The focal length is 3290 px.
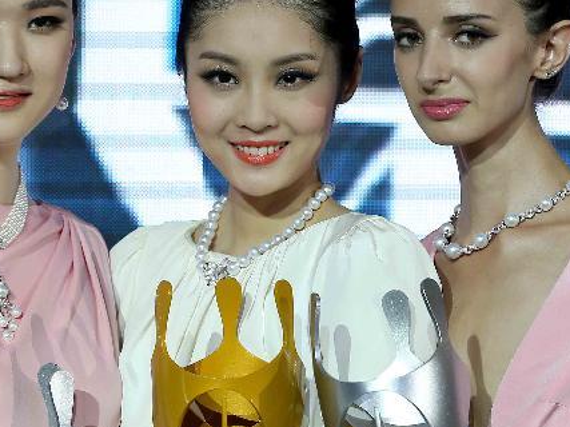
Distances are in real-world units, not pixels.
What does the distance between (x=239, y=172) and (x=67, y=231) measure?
1.32ft

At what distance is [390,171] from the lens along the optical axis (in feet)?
23.4

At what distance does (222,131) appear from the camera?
4407mm

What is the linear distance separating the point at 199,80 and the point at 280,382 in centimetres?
68

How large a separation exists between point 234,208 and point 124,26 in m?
2.38

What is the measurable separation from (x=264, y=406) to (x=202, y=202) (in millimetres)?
3100

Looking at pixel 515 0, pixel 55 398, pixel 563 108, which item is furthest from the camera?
pixel 563 108

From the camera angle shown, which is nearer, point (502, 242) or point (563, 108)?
point (502, 242)

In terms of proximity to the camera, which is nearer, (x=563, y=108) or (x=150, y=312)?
(x=150, y=312)

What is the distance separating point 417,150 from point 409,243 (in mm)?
2892

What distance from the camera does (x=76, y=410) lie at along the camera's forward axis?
4.31 metres

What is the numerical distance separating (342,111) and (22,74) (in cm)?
271

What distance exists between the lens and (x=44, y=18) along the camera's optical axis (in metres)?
4.48

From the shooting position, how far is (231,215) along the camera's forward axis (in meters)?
4.63

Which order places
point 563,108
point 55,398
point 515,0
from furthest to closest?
1. point 563,108
2. point 515,0
3. point 55,398

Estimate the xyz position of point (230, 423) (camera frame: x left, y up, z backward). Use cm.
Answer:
(7, -27, -417)

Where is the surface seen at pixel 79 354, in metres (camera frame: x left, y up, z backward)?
(0.27, -0.19, -4.37)

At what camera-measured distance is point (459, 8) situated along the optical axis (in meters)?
4.57

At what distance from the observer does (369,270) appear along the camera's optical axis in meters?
4.22

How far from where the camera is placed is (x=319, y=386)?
12.7ft

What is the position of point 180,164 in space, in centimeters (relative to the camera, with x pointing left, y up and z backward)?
(22, 10, -697)

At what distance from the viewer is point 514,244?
4634 mm
